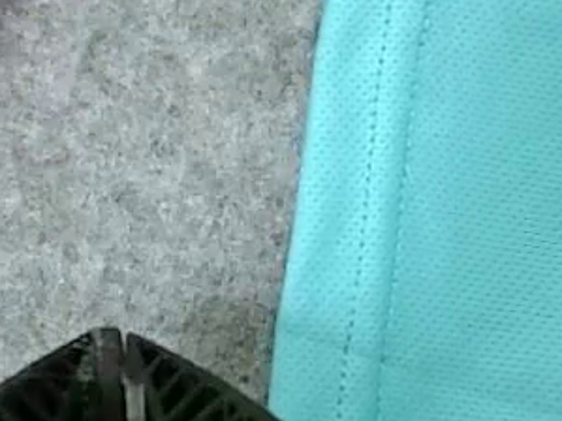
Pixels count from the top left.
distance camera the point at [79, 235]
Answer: Around 6.2 inches.
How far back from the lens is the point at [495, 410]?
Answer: Somewhere near 6.4 inches.
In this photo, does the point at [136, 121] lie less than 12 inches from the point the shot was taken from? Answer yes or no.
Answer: yes
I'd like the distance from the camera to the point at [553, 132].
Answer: 6.7 inches from the camera.
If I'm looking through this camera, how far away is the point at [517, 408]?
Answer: Somewhere near 6.4 inches.
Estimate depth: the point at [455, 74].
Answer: Depth: 6.7 inches.
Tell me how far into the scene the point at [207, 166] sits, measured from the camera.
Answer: 6.4 inches, roughly.
